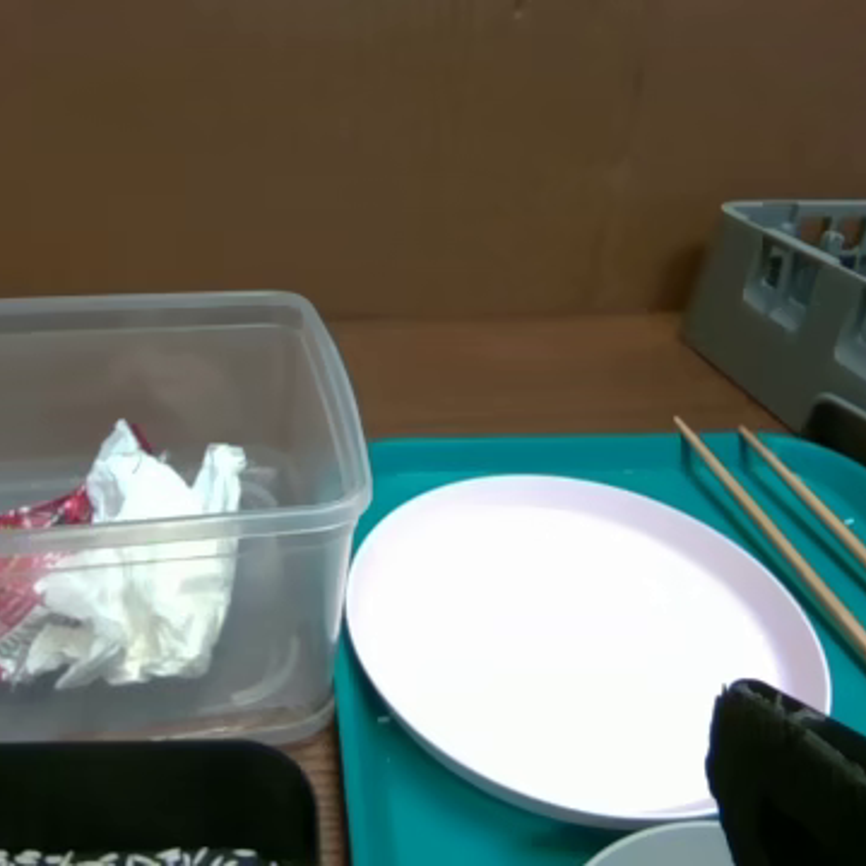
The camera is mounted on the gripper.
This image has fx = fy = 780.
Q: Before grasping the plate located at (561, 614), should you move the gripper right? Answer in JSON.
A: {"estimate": true}
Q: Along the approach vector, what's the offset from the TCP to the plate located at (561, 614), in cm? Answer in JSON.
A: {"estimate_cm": 19.5}
